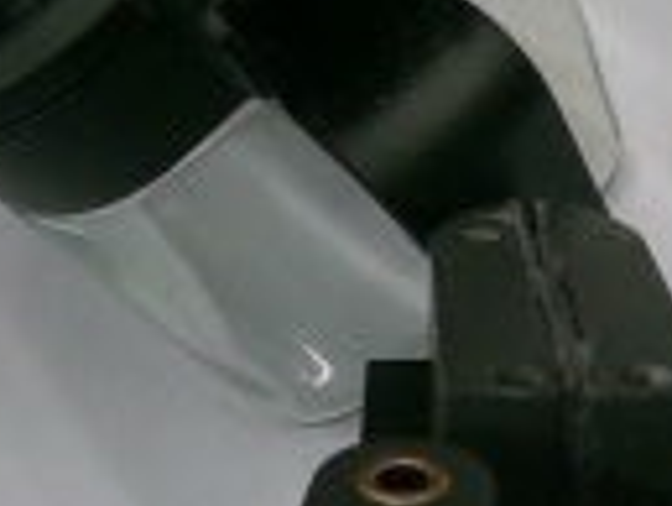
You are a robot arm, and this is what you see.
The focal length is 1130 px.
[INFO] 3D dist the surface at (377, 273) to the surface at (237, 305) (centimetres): 2
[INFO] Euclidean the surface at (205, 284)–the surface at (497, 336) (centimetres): 6
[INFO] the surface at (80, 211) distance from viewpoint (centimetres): 12
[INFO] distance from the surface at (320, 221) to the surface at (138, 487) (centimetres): 7
